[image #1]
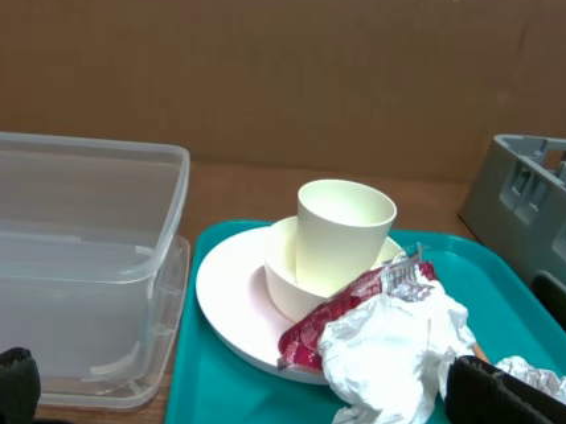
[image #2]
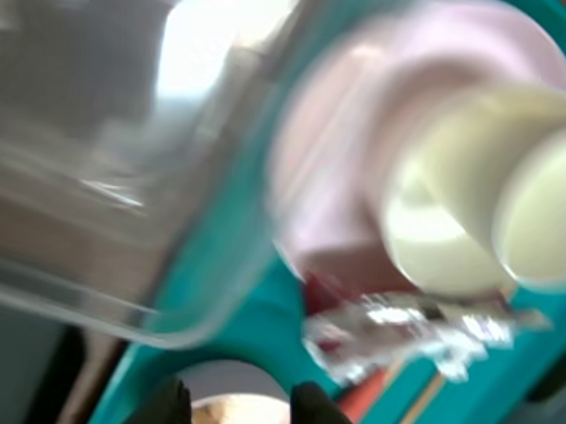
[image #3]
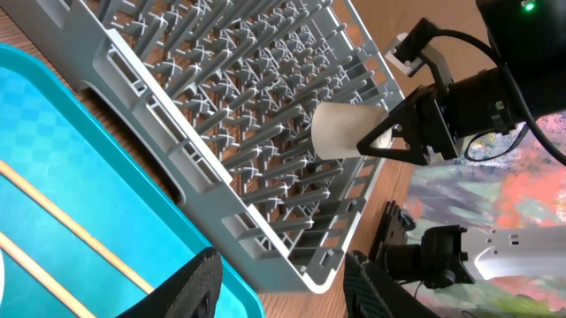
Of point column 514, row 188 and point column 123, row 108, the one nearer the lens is point column 123, row 108.
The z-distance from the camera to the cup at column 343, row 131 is 35.3 centimetres.
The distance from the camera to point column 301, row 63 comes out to 53.8 centimetres.
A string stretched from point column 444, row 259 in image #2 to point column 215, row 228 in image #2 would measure 13.3 centimetres.
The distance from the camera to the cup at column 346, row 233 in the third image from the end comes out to 30.7 centimetres.
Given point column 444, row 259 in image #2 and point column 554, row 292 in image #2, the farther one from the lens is point column 554, row 292 in image #2.
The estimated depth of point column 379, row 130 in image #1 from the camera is 60.7 centimetres.
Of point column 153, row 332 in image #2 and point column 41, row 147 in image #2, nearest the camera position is point column 41, row 147 in image #2.
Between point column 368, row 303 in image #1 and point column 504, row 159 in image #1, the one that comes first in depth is point column 368, row 303 in image #1.
